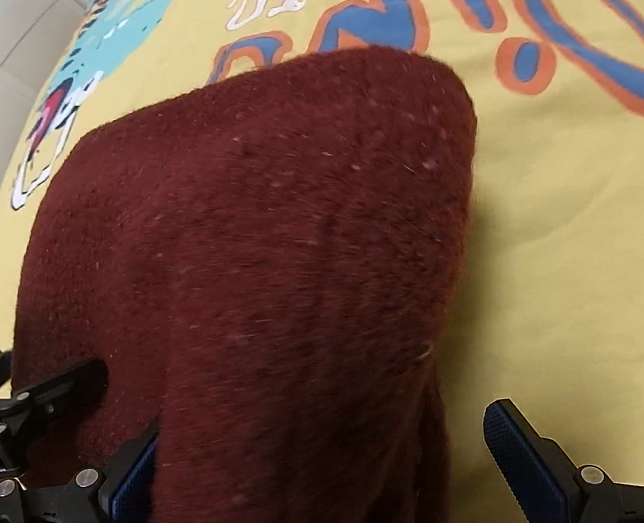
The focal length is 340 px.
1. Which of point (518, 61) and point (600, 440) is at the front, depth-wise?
Point (600, 440) is closest.
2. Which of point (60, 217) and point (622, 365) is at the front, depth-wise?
Point (622, 365) is closest.
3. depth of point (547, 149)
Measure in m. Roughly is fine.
Estimated at 0.13 m.
